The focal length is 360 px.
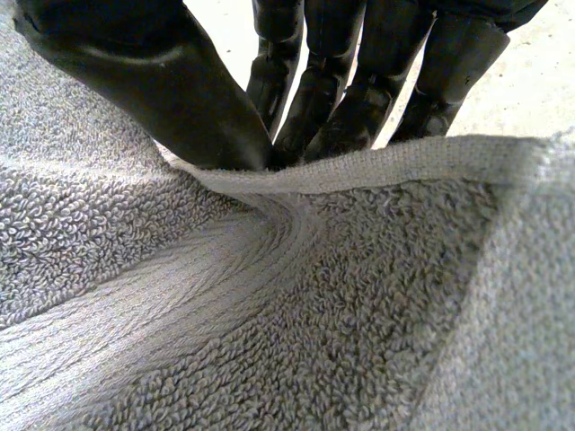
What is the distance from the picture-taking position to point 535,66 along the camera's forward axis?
0.386 metres

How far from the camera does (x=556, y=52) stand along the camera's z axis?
37.5cm

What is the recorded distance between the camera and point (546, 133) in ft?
1.262

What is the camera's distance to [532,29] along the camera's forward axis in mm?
385

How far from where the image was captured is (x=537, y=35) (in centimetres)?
38.3

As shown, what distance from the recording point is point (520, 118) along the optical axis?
39.7 centimetres

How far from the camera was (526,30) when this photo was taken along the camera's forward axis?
0.388 metres

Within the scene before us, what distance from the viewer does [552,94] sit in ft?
1.246
